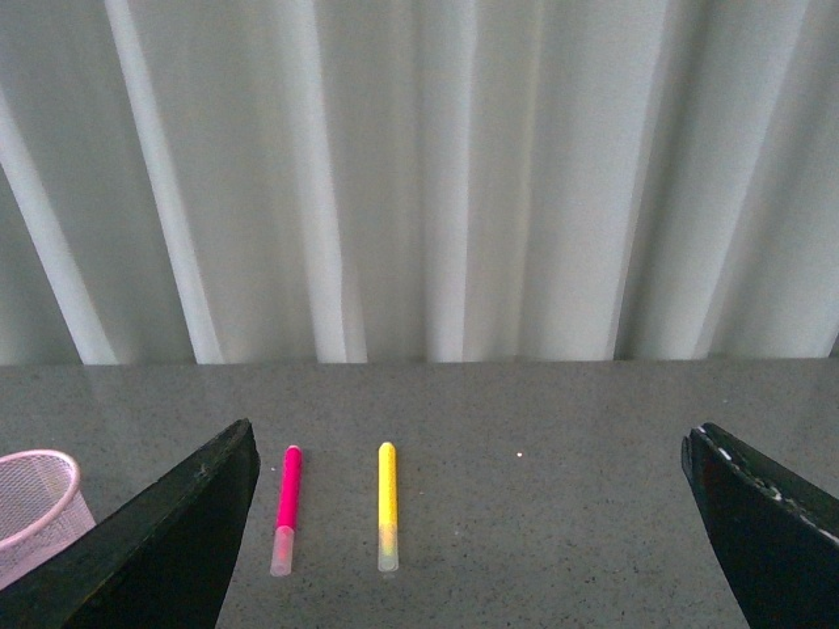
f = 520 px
Can you confirm the pink pen located at <292, 464> lies to the right of the end effector?
=> nope
Ignoring left-right and up-down, how far ahead of the fingers along the gripper's axis is the pink pen located at <292, 464> (inches)? Use a full sentence.
=> Moving straight along its axis, the tool tip reaches the level of the pink pen located at <292, 464> after 10.7 inches.
